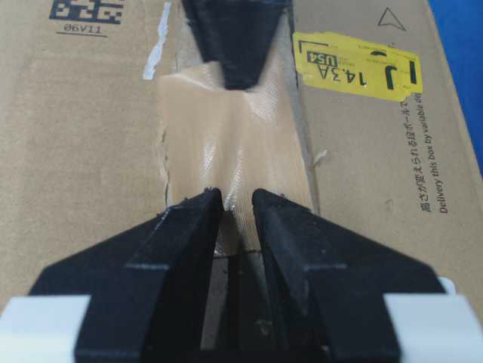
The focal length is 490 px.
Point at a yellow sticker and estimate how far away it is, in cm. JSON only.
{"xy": [355, 66], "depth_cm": 22.0}
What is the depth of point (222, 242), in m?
0.169
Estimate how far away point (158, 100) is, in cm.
19.4
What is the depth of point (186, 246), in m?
0.111
